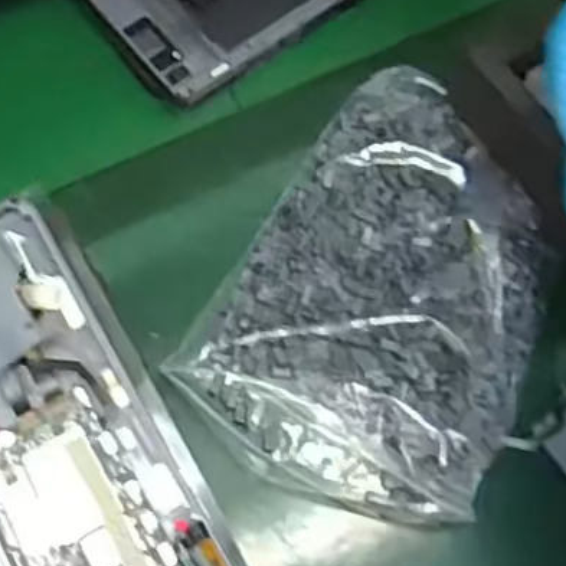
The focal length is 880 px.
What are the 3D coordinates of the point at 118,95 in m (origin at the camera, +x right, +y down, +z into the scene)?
(-0.092, -0.105, 0.482)

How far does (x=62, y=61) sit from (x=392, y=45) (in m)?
0.189

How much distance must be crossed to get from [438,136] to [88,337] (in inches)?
10.12

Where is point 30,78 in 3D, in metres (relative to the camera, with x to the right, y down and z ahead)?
(-0.146, -0.119, 0.489)

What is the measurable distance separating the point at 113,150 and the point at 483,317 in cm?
21.1

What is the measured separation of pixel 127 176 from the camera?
0.465 meters

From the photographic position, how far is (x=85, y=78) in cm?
48.6

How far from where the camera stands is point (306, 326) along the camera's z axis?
16.79 inches

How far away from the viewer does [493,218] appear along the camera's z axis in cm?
44.9

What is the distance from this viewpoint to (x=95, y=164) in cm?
46.9

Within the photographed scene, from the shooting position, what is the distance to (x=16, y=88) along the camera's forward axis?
48.8 cm

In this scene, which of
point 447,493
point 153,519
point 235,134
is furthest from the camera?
point 235,134

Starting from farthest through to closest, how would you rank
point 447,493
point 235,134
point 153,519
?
point 235,134
point 447,493
point 153,519

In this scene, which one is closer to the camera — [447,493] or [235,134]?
[447,493]

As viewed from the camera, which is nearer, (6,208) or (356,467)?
(6,208)

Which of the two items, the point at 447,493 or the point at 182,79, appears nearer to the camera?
the point at 447,493

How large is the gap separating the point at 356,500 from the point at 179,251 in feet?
0.477

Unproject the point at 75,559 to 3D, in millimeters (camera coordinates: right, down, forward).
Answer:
(-63, 84, 265)

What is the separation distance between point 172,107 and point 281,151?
0.217 ft

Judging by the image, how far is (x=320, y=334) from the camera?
42.6 cm

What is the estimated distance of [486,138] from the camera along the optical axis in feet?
1.587

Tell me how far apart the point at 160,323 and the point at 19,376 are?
0.155 metres

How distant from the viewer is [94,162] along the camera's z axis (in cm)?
47.0
